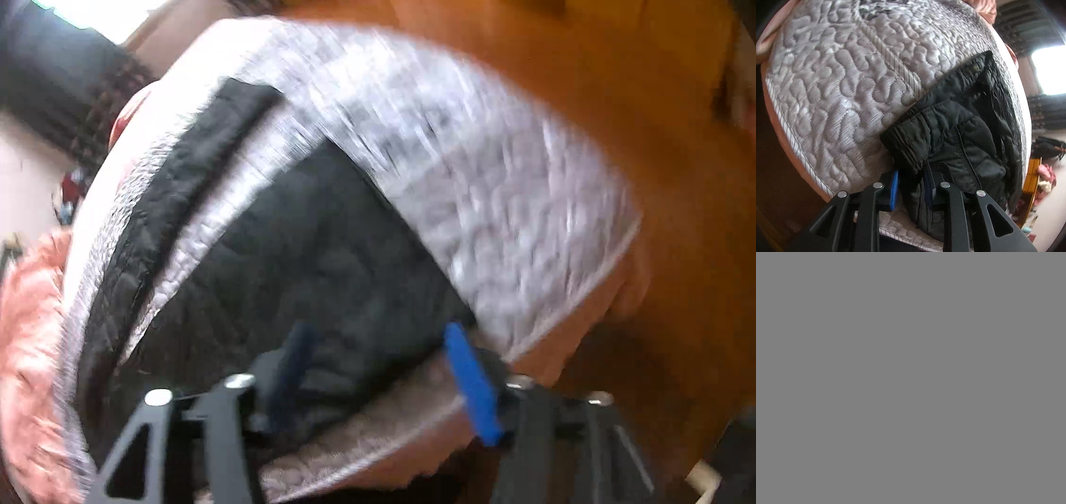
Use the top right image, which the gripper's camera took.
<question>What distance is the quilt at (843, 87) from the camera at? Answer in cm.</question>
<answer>The depth is 10.3 centimetres.</answer>
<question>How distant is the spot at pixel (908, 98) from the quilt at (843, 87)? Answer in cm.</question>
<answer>They're about 7.4 centimetres apart.</answer>
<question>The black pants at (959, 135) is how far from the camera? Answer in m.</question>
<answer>Around 0.141 metres.</answer>
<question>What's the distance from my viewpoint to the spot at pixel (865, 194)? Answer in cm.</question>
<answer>Roughly 6.4 centimetres.</answer>
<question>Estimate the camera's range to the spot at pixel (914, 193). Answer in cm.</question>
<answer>Approximately 10.8 centimetres.</answer>
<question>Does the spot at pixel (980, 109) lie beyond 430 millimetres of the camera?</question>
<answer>No</answer>
